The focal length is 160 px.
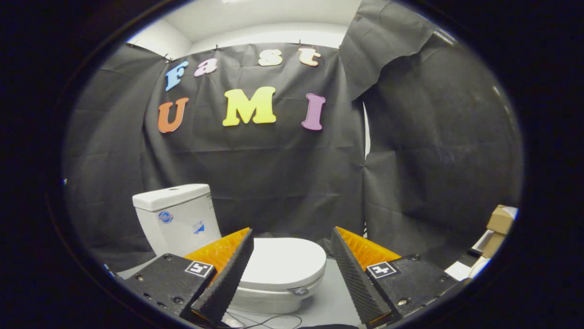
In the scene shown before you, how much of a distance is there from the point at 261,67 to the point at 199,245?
59.16 inches

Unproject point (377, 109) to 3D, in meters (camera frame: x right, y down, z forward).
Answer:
(0.592, -0.453, 0.911)

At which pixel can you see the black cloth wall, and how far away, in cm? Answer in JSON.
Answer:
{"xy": [282, 177], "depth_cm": 122.8}

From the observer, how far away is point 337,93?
3.942ft

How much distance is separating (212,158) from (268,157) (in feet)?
1.49

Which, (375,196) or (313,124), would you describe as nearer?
(375,196)

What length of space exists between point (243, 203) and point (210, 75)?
1361mm

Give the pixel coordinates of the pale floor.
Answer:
(328, 303)

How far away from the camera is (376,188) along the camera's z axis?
3.119 ft

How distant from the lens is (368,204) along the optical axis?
100.3 cm

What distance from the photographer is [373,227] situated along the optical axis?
896 mm

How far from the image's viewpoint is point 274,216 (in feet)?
4.12

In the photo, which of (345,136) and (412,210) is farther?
(345,136)

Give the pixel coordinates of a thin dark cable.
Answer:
(267, 324)

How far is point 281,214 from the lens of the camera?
126.2cm

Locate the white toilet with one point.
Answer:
(253, 283)

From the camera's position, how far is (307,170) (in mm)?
1254

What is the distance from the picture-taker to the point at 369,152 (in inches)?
42.49

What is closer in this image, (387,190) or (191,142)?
(387,190)

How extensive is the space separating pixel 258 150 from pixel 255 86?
0.62 metres

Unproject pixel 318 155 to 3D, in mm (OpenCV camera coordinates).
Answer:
(211, -88, 1252)
